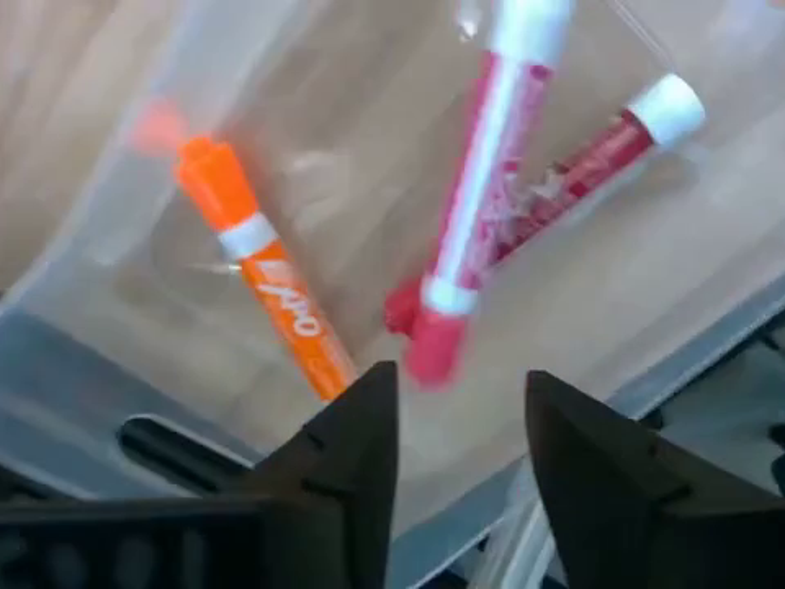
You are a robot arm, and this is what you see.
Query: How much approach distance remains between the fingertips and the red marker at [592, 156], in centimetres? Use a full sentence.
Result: The forward offset of the red marker at [592, 156] from the gripper's fingertips along the tool axis is 7.4 cm.
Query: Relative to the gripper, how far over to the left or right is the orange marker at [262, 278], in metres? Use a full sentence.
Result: For the fingers to line up with the orange marker at [262, 278], the hand should shift 0.061 m to the left.
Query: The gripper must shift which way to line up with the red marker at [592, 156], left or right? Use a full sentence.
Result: With the gripper as reference, the red marker at [592, 156] sits to the right.
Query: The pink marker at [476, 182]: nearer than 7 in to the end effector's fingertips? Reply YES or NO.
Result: YES
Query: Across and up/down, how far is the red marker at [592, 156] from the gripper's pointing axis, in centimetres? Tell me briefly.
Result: You'd move 4.4 cm to the right and 4.1 cm up.
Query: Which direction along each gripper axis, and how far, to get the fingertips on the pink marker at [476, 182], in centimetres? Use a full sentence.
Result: Move the gripper 0.7 cm to the right, 3.4 cm up and 6.4 cm forward.
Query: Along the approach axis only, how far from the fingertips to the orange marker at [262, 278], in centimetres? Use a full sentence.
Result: The approach depth from the fingertips to the orange marker at [262, 278] is about 7.0 cm.
